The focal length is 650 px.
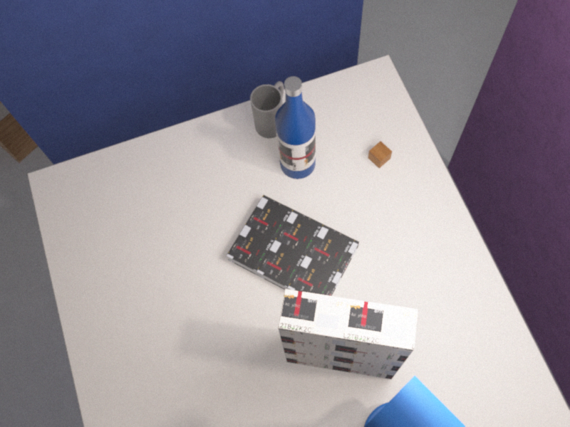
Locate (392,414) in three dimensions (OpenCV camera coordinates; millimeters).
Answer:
(112, 210, 676)

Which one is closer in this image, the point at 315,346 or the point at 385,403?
the point at 315,346

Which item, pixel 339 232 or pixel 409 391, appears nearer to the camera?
pixel 409 391

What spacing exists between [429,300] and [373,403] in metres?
0.225

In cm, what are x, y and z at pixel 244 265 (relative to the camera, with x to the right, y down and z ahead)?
(-8.1, 10.4, 128.6)

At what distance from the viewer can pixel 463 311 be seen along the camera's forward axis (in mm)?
1248

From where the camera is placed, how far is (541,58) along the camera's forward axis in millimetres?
1466

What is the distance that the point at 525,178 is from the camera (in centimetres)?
174.0

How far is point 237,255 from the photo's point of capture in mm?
1281

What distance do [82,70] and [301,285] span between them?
0.686m

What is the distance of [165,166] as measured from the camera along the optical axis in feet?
4.580

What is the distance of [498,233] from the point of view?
2041 mm

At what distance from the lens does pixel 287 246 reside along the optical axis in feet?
4.210

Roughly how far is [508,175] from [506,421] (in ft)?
2.797

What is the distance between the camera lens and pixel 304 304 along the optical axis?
0.958m

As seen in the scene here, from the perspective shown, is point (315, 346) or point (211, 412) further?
point (211, 412)

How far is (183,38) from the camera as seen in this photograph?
1457 mm

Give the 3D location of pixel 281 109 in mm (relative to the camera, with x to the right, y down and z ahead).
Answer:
(-7, -189, 1185)

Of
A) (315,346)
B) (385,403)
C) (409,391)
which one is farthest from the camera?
(385,403)

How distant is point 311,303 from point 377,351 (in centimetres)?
13.1

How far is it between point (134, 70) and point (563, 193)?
1064 mm

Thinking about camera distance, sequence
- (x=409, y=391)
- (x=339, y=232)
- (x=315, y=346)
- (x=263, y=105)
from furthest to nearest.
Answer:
(x=263, y=105), (x=339, y=232), (x=315, y=346), (x=409, y=391)

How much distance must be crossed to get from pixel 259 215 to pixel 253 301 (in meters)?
0.174
